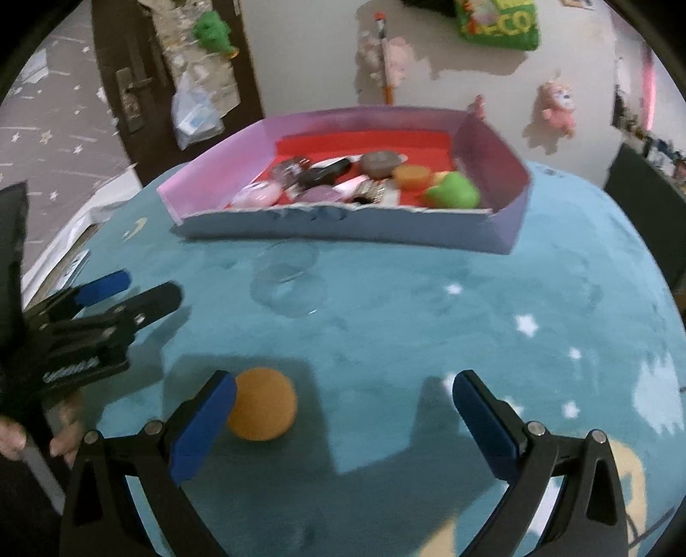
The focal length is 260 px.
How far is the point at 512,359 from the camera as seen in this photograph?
4.83 inches

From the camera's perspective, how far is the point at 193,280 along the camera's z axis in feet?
0.661

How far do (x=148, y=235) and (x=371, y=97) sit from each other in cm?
111.6

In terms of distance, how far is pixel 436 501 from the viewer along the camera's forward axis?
85 mm

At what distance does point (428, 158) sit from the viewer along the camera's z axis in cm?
28.7

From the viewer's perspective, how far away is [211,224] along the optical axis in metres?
0.209

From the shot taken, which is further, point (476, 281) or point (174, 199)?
point (174, 199)

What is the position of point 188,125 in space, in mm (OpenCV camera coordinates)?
(-546, -604, 659)

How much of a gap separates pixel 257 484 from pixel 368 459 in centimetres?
5.6

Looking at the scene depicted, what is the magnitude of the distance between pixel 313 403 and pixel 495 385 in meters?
0.096

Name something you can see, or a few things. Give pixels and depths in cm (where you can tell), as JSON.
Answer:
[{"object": "clear glass cup", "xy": [287, 279]}, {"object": "shallow purple box", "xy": [343, 227], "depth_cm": 18.8}, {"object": "orange ball", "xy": [263, 405], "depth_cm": 11.1}, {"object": "green toy", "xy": [455, 191], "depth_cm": 18.2}]

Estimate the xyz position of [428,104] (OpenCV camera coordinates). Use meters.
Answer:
(0.369, -0.841, 0.876)

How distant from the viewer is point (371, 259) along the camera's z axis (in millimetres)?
187

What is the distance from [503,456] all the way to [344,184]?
0.783ft

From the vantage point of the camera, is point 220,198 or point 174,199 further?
point 220,198

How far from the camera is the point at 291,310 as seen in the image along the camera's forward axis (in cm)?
16.7

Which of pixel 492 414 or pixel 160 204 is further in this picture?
pixel 160 204

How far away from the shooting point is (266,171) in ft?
1.085
